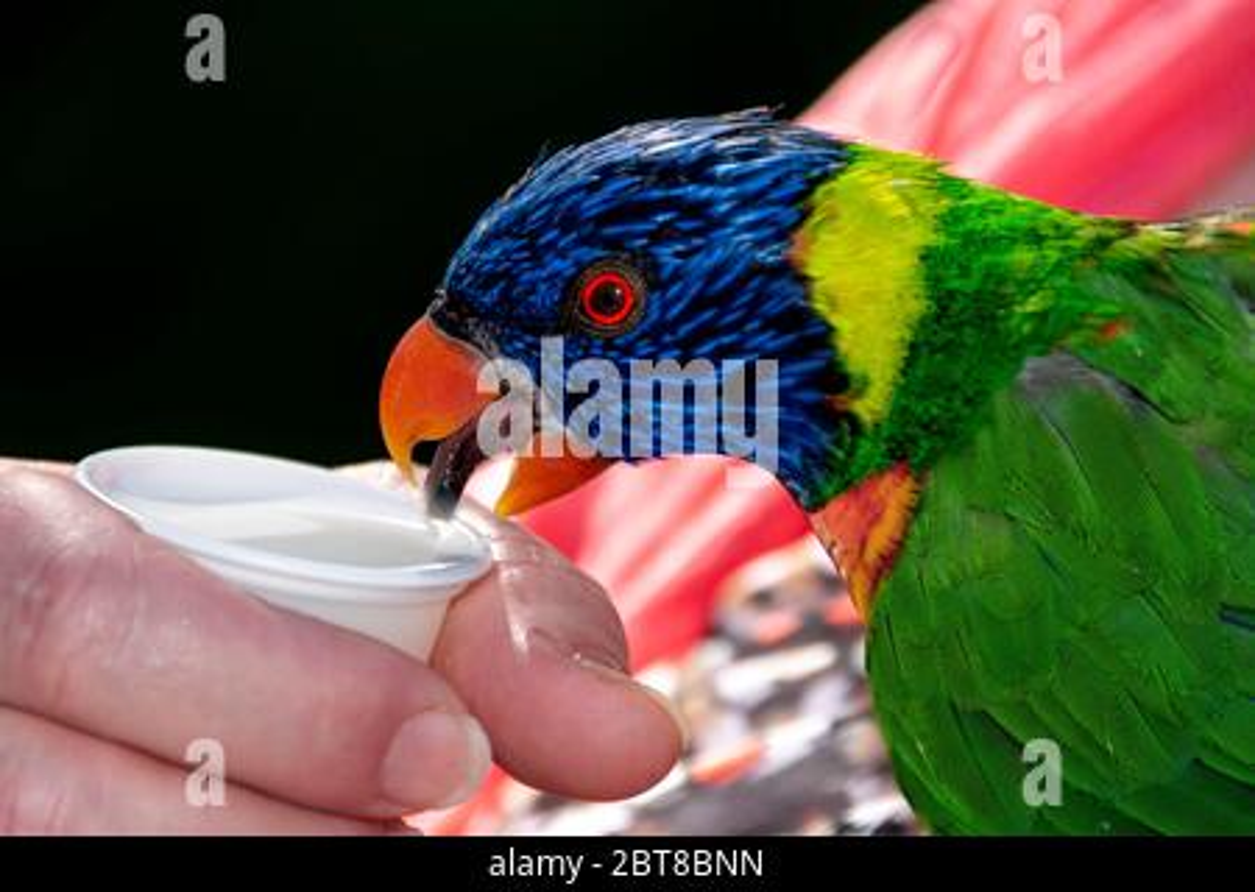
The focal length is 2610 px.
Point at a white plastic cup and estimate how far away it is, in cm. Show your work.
Position in the image: (297, 536)
Opposite edges: (79, 464), (461, 589)
Size in the image = √((461 - 79)² + (589 - 464)²) = 402 px
True size ≈ 4.5 cm
Distance = focal length × true size / size in the image = 2610 × 4.5 / 402 = 29.2 cm
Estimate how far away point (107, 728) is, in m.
0.28
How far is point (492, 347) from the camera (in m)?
0.31
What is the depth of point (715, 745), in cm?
36.2
